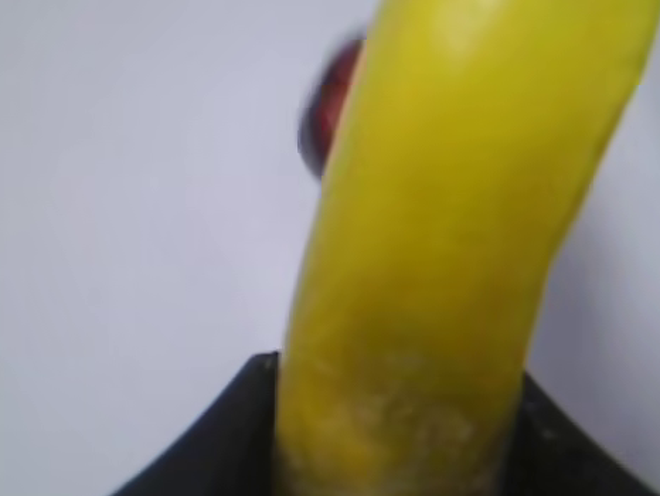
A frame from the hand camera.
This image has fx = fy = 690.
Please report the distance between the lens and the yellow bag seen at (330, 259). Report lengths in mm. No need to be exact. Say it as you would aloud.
Not in the image.
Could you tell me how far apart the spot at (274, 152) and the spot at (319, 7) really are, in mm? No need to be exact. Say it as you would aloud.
Sixty-four millimetres.
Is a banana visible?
Yes.
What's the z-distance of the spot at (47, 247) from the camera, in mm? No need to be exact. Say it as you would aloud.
Three hundred three millimetres.
